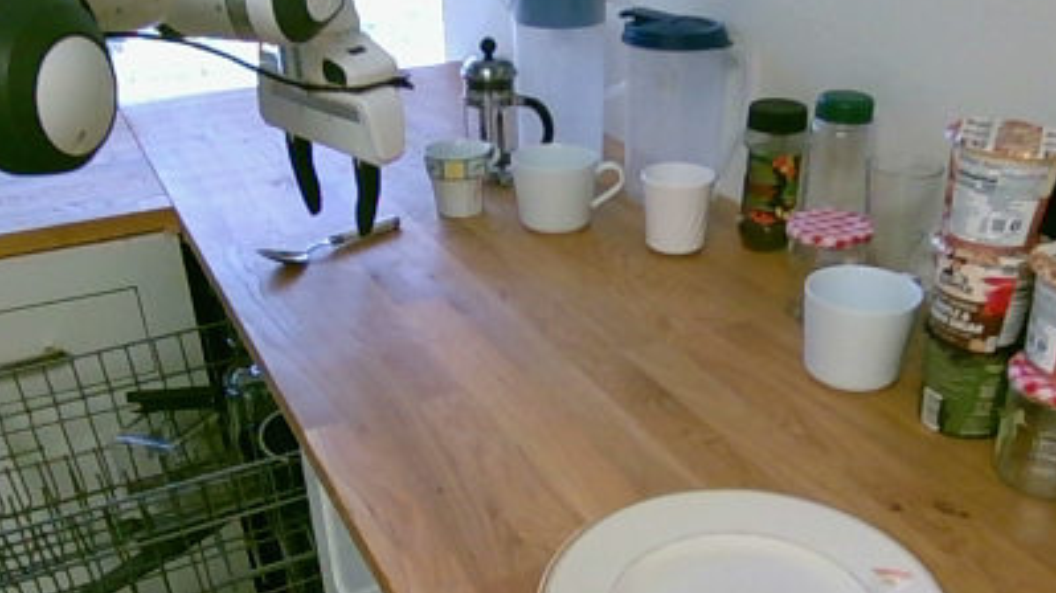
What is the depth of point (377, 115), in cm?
101.7
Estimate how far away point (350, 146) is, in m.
1.062
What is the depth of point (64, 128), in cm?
58.2
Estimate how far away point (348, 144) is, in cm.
106.3
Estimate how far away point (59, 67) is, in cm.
56.7
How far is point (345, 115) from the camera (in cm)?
104.7
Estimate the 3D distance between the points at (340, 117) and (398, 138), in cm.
6.6
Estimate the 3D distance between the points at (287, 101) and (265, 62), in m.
0.046
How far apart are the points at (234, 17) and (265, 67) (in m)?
0.190
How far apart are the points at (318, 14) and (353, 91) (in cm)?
8.6
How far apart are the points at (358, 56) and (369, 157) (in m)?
0.098
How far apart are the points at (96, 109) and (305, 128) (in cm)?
51.8
